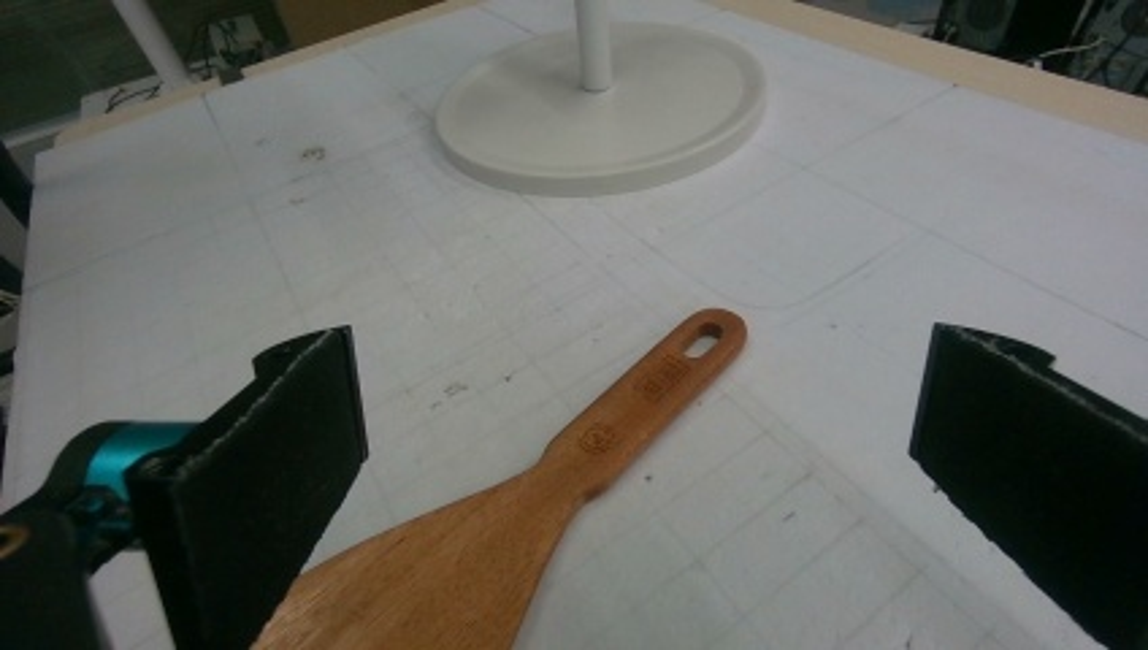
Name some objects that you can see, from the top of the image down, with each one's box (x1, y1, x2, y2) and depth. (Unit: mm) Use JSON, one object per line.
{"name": "white round stand", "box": [436, 14, 764, 195], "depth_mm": 353}
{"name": "wooden spatula", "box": [257, 309, 747, 650], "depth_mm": 173}

